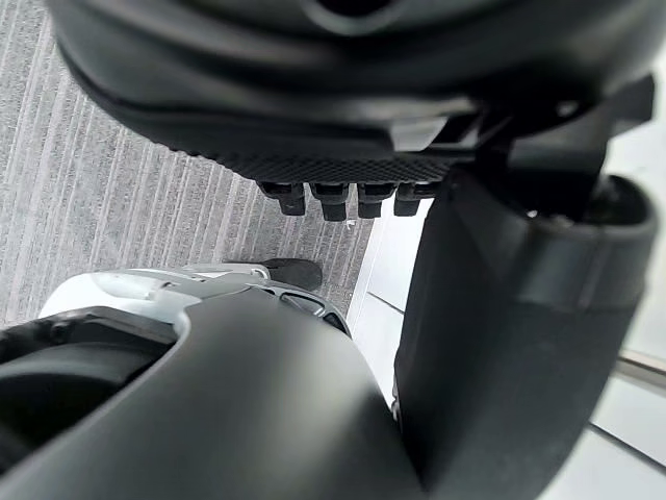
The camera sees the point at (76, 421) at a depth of 6.2 cm.
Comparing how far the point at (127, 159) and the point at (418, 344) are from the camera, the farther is the point at (127, 159).
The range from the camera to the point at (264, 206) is 58.7 cm.
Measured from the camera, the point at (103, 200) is 54.4 cm away.
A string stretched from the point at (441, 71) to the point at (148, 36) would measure 4.3 cm.
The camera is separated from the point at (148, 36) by 4.4 cm.
